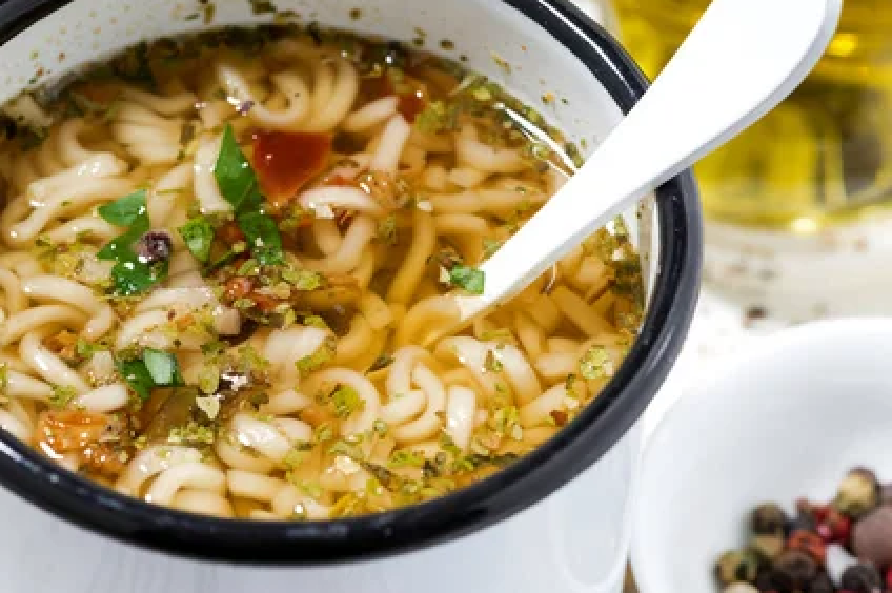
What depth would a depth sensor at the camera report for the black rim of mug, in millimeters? Approx. 242 mm.
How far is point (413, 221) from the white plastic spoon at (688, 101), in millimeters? Approx. 47 mm.
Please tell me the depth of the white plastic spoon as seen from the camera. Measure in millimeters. Approx. 277 mm.
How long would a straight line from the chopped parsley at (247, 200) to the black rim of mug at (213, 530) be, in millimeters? Approx. 78 mm.
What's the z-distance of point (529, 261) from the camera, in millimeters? Approx. 293 mm.
